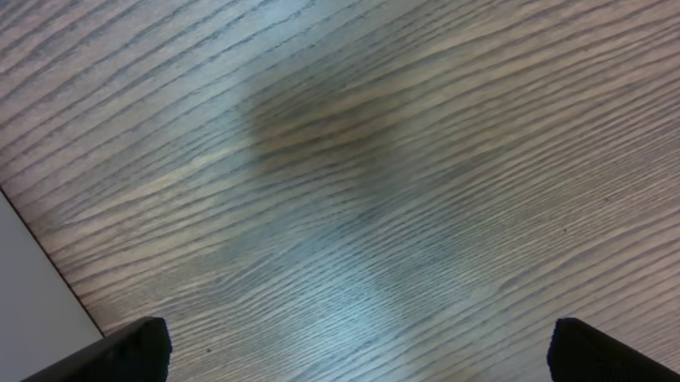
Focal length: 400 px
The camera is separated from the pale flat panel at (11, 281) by 213 mm.
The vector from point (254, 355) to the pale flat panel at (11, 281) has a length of 145 mm.
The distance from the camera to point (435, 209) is 254 mm.
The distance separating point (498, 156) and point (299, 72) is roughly 131 mm.
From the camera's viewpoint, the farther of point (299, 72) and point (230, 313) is point (230, 313).
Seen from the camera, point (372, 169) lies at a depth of 242 mm.
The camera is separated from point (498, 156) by 246 mm.
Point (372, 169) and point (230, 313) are 133 mm apart.
